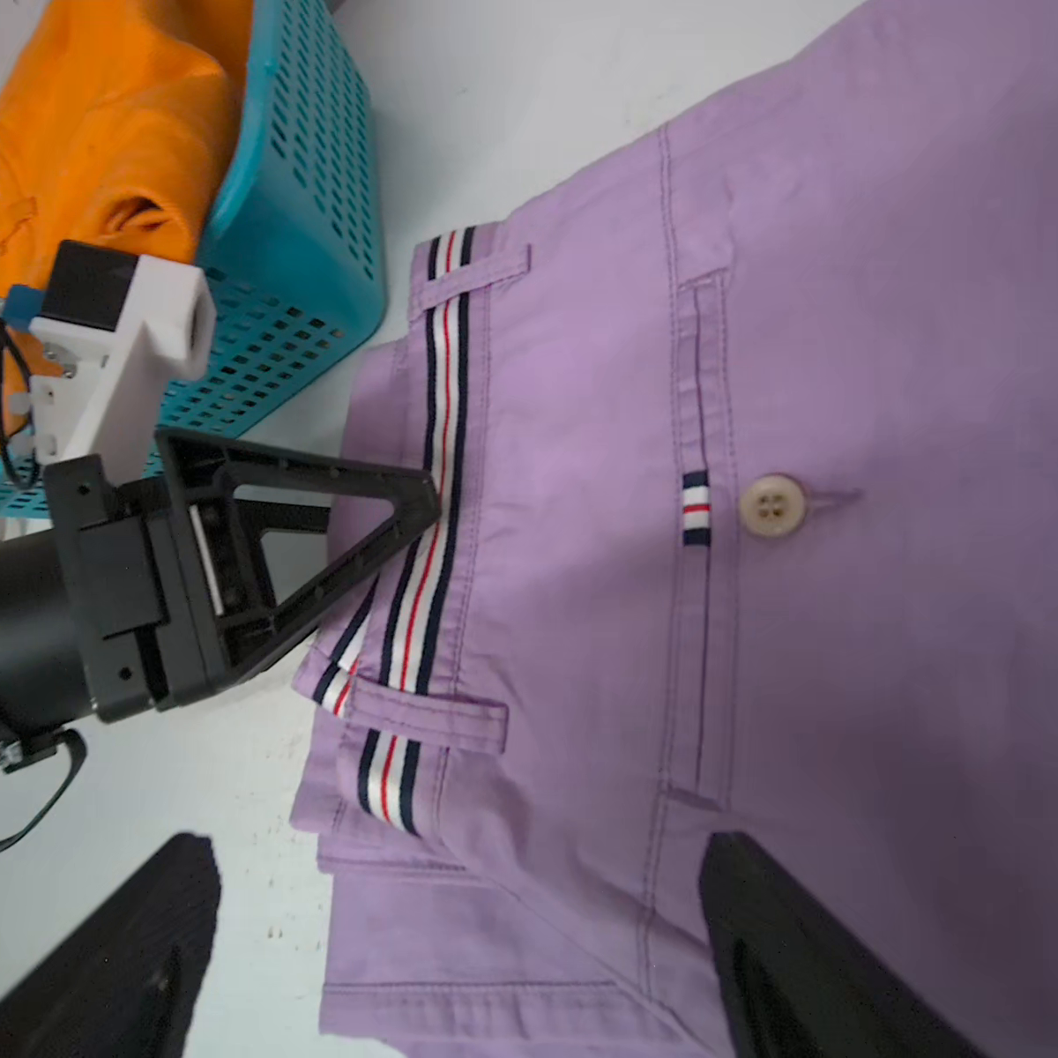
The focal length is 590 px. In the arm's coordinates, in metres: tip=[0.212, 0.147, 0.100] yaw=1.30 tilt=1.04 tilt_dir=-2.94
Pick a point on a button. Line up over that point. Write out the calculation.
Button: at (771, 504)
Spot straight below the gripper: (651, 842)
Gap right in the image ≈ 0.044 m
Gap up in the image ≈ 0.077 m
Image right, in the arm's axes = (cos(yaw), sin(yaw)) = (cos(1.30), sin(1.30)) = (0.267, 0.964)
Image up, in the arm's axes = (-sin(yaw), cos(yaw)) = (-0.964, 0.267)
Move = gap right * image right + gap up * image up = 0.044 * (0.267, 0.964) + 0.077 * (-0.964, 0.267) = (-0.062, 0.063) m
New position = tip + move = (0.212, 0.147) + (-0.062, 0.063) = (0.150, 0.210) m
Length of the move = sqrt((-0.062)^2 + 0.063^2) = 0.088 m
Lined up to begin with (within 0.02 m)? 0.088 >= 0.02, so no
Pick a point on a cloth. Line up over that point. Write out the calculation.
Cloth: at (94, 156)
Spot straight below the gripper: (651, 842)
Gap right in the image ≈ -0.158 m
Gap up in the image ≈ 0.237 m
Image right, in the arm's axes = (cos(yaw), sin(yaw)) = (cos(1.30), sin(1.30)) = (0.267, 0.964)
Image up, in the arm's axes = (-sin(yaw), cos(yaw)) = (-0.964, 0.267)
Move = gap right * image right + gap up * image up = -0.158 * (0.267, 0.964) + 0.237 * (-0.964, 0.267) = (-0.271, -0.089) m
New position = tip + move = (0.212, 0.147) + (-0.271, -0.089) = (-0.059, 0.058) m
Length of the move = sqrt((-0.271)^2 + (-0.089)^2) = 0.285 m
Lined up to begin with (within 0.02 m)? 0.285 >= 0.02, so no
